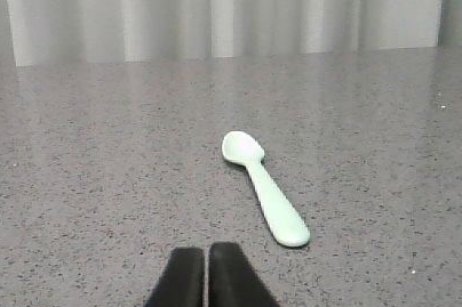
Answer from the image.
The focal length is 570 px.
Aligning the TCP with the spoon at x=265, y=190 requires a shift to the right.
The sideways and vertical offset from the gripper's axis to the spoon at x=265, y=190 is 5 centimeters right and 10 centimeters down.
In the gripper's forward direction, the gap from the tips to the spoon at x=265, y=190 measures 25 centimeters.
